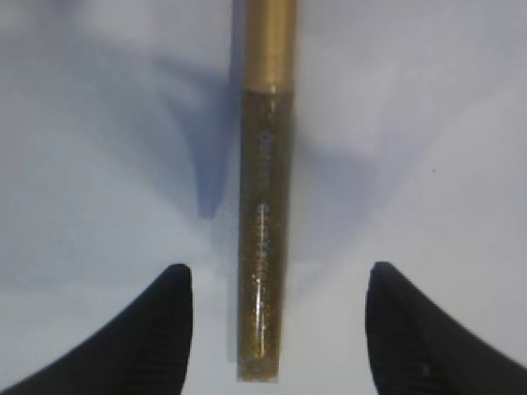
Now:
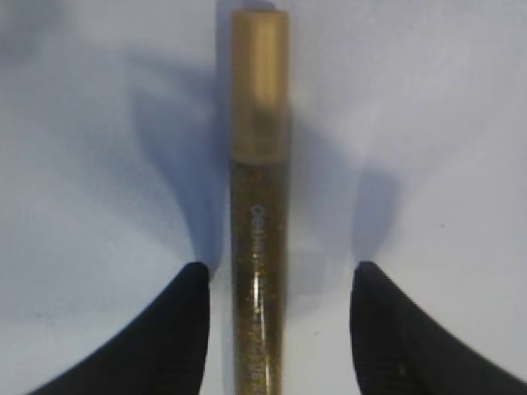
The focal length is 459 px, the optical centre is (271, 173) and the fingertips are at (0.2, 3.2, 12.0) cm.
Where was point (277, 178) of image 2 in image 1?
[283, 107]
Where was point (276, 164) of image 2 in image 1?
[282, 92]
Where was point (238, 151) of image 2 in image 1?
[249, 81]
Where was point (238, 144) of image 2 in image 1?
[249, 75]
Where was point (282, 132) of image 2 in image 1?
[289, 60]
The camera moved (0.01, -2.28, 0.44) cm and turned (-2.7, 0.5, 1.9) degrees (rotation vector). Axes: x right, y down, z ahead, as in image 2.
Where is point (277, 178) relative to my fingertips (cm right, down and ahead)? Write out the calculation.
Match in image 1: (283, 107)
Lens distortion: small
Without the rotation = (283, 107) rotated by (2.7, -0.5, -1.9) degrees = (276, 84)
Shift in y = 84 − 178 = -94 px
Pixels from centre = 84 − 173 = -89 px
Depth = (focal length × move down − pixels from centre × move ahead) ÷ shift = (459 × (-2.28) − (-89) × 0.44) ÷ (-94) = (-1046.52 − (-39.16)) ÷ (-94) = -1007.36 ÷ (-94) = 10.7 cm
Right of the camera = (x − centre x) × depth ÷ focal length = (277 − 271) × 10.7 ÷ 459 = 0.1 cm
Down from the camera = (y − centre y) × depth ÷ focal length = (178 − 173) × 10.7 ÷ 459 = 0.1 cm
Offset = (right, down, depth) − fingertips = (0.1, 0.1, 10.7) − (0.2, 3.2, 12.0) = (-0.1, -3.1, -1.3) cm
Is that point where the fingertips would close? no
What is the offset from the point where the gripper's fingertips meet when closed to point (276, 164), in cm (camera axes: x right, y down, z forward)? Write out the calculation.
Match in image 1: (282, 92)
Lens distortion: small
Without the rotation = (282, 92) rotated by (2.7, -0.5, -1.9) degrees = (275, 69)
Shift in y = 69 − 164 = -95 px
Pixels from centre = 69 − 173 = -104 px
Depth = (focal length × move down − pixels from centre × move ahead) ÷ shift = (459 × (-2.28) − (-104) × 0.44) ÷ (-95) = (-1046.52 − (-45.76)) ÷ (-95) = -1000.76 ÷ (-95) = 10.5 cm
Right of the camera = (x − centre x) × depth ÷ focal length = (276 − 271) × 10.5 ÷ 459 = 0.1 cm
Down from the camera = (y − centre y) × depth ÷ focal length = (164 − 173) × 10.5 ÷ 459 = -0.2 cm
Offset = (right, down, depth) − fingertips = (0.1, -0.2, 10.5) − (0.2, 3.2, 12.0) = (-0.1, -3.4, -1.5) cm
Is that point where the fingertips would close? no
